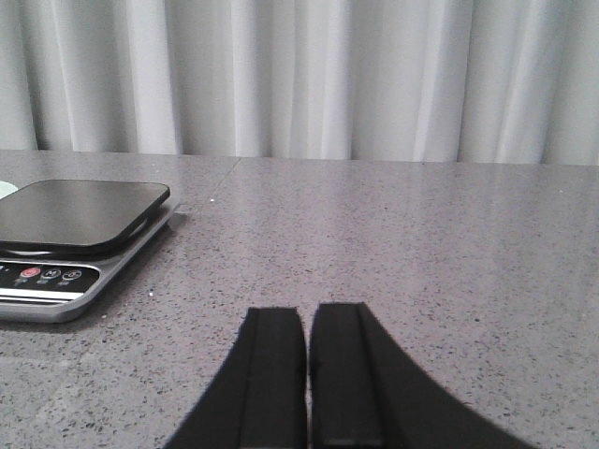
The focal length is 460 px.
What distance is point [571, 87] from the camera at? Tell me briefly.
Around 26.6 inches.

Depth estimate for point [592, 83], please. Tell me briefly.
I'd say 26.4 inches.

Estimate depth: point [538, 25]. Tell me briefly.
Depth: 25.0 inches.

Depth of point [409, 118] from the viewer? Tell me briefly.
Somewhere near 27.9 inches.

